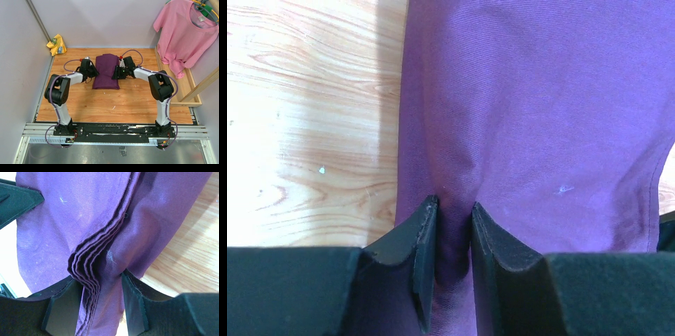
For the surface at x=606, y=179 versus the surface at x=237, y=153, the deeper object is the surface at x=606, y=179.
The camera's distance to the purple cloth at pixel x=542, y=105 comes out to 5.5in.
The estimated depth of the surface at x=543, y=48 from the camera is 5.2in.
